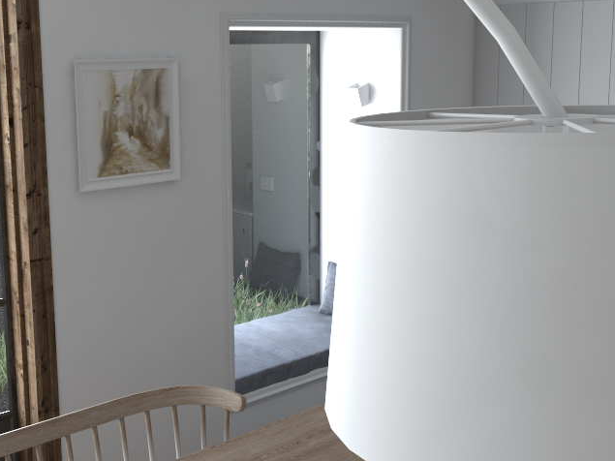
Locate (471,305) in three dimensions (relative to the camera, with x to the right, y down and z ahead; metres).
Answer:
(0.13, 0.06, 0.67)

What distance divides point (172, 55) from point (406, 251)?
270 centimetres

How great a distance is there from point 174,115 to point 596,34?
203 centimetres

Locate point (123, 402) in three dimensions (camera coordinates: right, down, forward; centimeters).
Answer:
(-50, 46, 233)

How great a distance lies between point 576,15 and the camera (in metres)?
4.03

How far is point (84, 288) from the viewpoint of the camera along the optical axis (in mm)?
3152

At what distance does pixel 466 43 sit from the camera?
14.5 ft

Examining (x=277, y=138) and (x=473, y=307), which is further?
(x=277, y=138)

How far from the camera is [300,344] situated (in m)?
4.15

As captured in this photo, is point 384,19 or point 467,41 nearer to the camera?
point 384,19

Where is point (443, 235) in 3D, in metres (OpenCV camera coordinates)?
(0.11, 0.00, 0.68)

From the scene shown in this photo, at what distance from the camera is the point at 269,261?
4.54 metres

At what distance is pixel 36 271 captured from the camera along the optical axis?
3006mm

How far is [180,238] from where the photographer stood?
341 cm

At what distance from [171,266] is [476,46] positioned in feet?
6.87

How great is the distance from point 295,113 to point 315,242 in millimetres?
730

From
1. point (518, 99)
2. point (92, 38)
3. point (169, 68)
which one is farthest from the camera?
point (518, 99)

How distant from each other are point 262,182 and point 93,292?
1.45 metres

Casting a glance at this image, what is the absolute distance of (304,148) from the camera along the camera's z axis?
180 inches

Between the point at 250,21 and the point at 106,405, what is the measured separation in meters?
1.79

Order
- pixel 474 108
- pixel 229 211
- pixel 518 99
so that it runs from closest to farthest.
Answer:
pixel 474 108
pixel 229 211
pixel 518 99

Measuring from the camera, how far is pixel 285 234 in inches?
181

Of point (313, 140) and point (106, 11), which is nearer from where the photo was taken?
point (106, 11)
